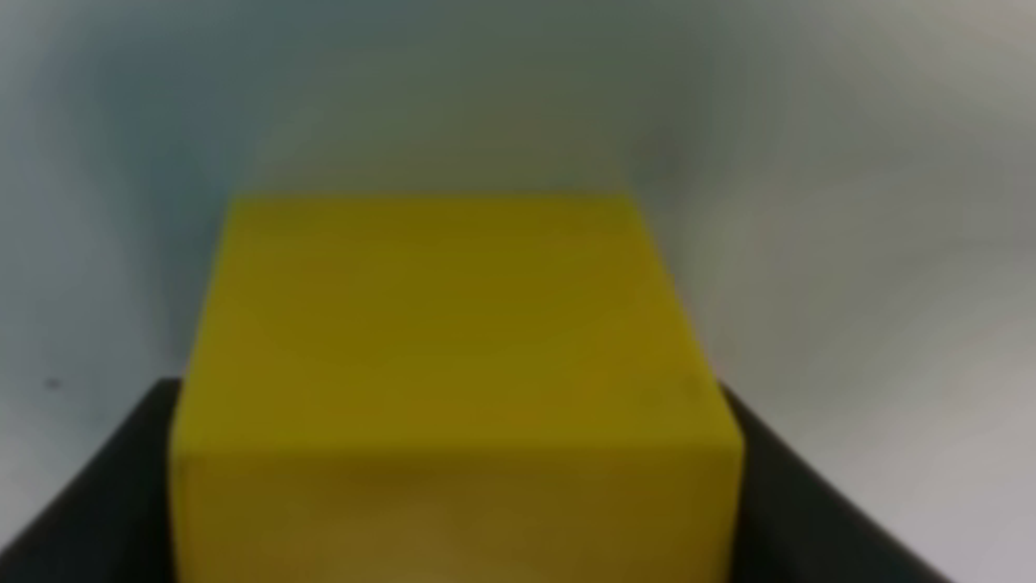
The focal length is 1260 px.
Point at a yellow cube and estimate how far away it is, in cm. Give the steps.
Pixel: (456, 404)
Edge pixels: (182, 402), (723, 402)
Apparent span = 723 - 182 = 541 px
True span ≈ 4.2 cm
Depth = focal length · true span / apparent span = 1260 · 4.2 / 541 = 9.8 cm
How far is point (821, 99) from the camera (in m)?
0.12
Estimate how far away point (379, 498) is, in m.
0.09
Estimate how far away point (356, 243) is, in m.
0.12
